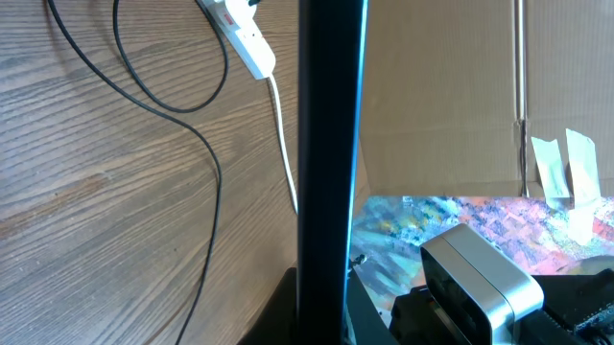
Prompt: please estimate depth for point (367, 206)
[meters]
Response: 1.129 m

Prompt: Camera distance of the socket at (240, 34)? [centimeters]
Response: 52.3 cm

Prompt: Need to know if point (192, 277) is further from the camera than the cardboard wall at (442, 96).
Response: no

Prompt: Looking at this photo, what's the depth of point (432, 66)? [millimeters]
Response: 834 mm

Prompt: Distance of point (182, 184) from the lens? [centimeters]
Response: 44.8 cm

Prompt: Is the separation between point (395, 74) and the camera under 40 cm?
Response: no

